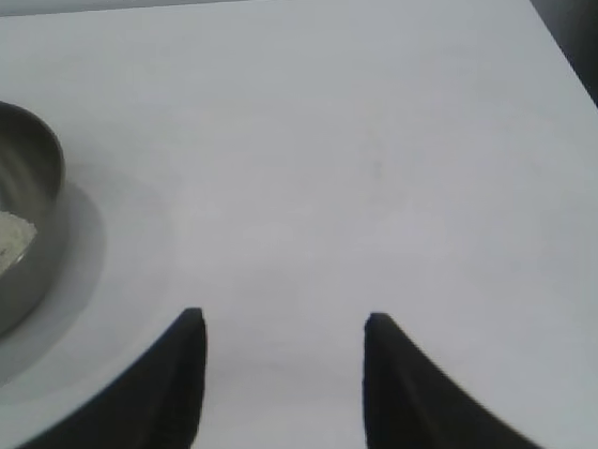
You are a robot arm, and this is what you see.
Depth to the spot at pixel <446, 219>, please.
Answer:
That's 0.386 m.
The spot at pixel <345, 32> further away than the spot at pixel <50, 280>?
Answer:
Yep.
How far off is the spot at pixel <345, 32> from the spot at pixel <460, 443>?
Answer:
About 0.511 m apart.
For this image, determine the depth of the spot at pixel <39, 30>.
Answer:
0.572 m, roughly.
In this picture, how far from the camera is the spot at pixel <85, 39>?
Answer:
Estimated at 0.555 m.
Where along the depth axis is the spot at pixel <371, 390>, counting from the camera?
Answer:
Its depth is about 0.112 m.
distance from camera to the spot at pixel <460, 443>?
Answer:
Somewhere near 0.076 m.
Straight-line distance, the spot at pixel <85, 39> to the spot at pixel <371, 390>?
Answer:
Close to 0.548 m.
